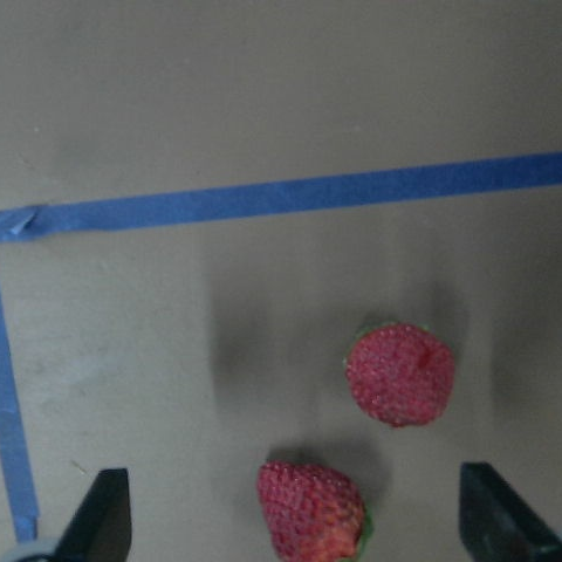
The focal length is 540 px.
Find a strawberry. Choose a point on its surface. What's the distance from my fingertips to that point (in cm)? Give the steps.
Where the fingertips would meet: at (290, 478), depth ≈ 16.0 cm
Strawberry: at (316, 518), depth ≈ 16.1 cm
Forward = object depth − fingertip depth = 16.1 − 16.0 = 0.1 cm
Right of the fingertips ≈ 0.8 cm
Down from the fingertips ≈ 1.2 cm
Distance = √(forward² + right² + down²) = √(0.1² + 0.8² + 1.2²) = 1.4 cm
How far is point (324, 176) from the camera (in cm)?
16.6
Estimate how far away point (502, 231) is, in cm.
16.8
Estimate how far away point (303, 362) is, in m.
0.18
